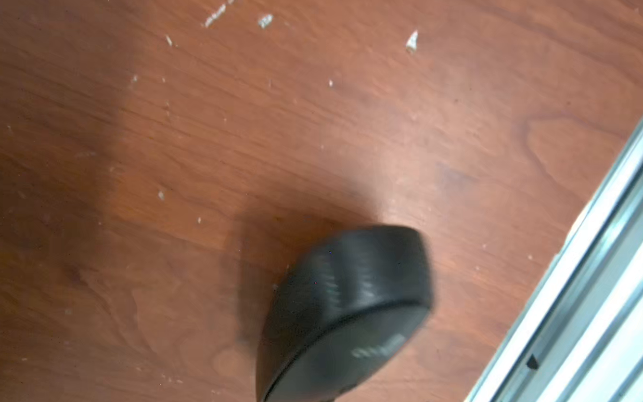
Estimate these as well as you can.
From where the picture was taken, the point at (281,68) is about 13 cm away.
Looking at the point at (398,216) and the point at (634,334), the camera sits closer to the point at (398,216).
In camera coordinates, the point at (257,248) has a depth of 14 cm.
